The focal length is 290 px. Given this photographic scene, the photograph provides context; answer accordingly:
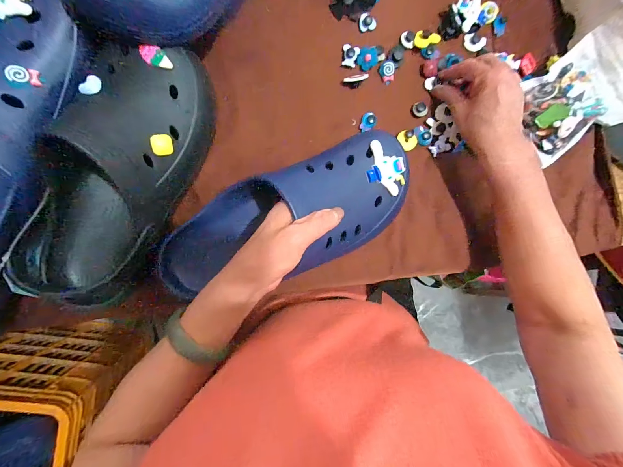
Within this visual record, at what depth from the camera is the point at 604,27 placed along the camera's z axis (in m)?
0.332

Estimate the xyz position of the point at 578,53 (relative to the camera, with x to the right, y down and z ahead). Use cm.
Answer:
(32.1, -21.7, 34.9)

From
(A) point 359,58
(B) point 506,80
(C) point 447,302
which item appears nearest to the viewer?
(B) point 506,80

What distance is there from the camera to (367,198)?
0.974 ft

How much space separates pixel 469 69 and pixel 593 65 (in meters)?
0.157

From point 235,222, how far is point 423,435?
0.244 meters

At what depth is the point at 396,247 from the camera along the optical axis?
1.179ft

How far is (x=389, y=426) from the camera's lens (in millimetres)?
179

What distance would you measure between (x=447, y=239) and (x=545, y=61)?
0.278m

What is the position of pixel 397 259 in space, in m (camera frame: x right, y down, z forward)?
(0.106, 0.032, 0.359)

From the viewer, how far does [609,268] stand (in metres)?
0.607

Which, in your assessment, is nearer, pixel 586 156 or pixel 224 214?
pixel 224 214

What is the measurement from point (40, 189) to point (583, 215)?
60.5 centimetres

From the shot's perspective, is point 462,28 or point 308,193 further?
point 462,28

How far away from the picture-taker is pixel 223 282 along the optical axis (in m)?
0.251

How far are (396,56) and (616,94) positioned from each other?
0.845 ft

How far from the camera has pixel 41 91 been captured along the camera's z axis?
25.1cm

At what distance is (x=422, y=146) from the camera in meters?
0.360

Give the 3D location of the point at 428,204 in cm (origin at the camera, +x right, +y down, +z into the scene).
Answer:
(14.7, -3.7, 36.4)

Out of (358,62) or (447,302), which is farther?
(447,302)

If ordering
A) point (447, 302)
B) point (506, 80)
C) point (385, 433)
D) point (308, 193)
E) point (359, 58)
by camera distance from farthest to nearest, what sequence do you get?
point (447, 302) → point (359, 58) → point (506, 80) → point (308, 193) → point (385, 433)

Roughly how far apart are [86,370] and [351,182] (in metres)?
0.765

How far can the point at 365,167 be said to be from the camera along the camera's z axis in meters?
0.293
